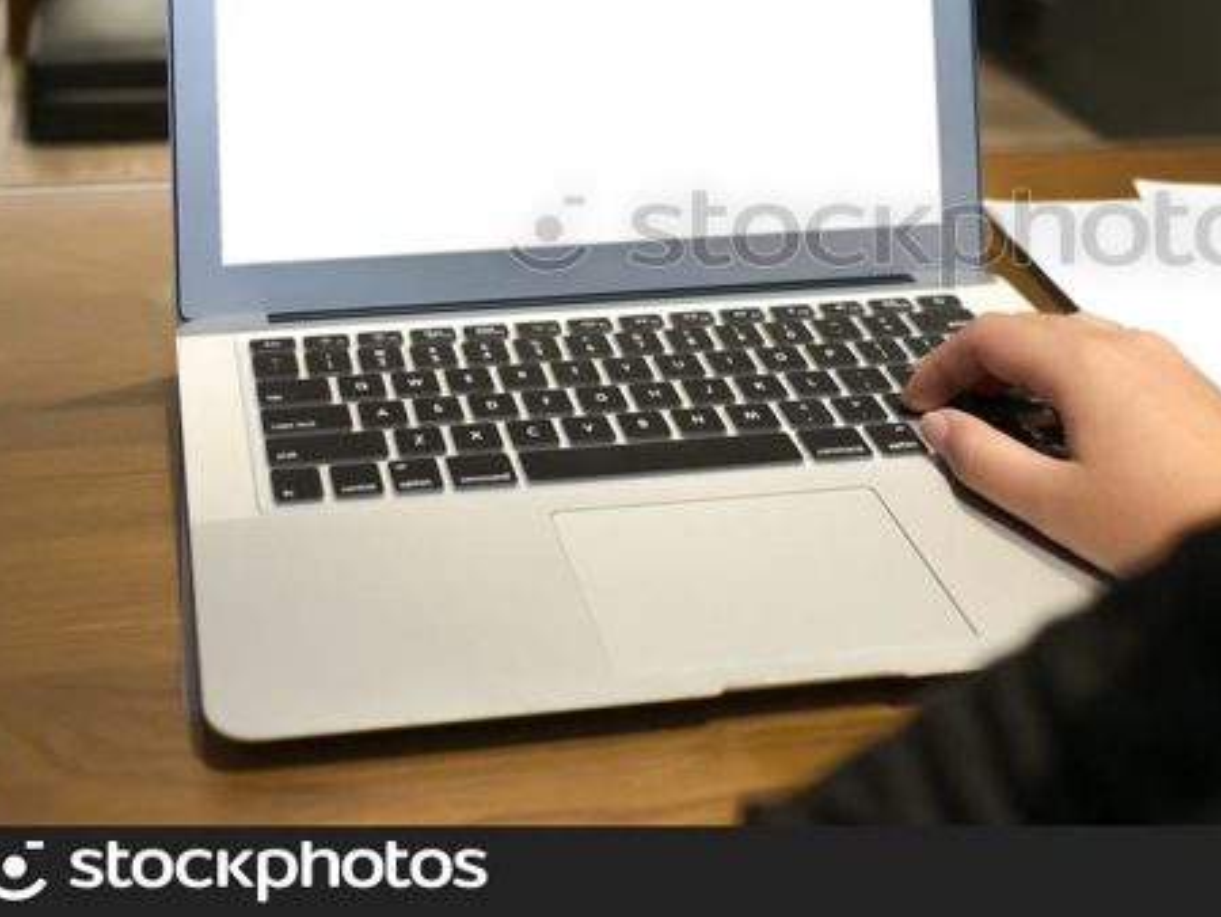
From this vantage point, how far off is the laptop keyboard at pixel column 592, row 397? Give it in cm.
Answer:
125.5
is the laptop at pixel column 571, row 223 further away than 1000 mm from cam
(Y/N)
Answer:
Y
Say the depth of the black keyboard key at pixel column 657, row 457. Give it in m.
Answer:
1.214
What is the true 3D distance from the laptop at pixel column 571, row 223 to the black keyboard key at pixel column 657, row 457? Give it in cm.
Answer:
16.0
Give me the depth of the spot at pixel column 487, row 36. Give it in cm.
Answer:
133.8
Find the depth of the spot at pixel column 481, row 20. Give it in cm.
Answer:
133.8
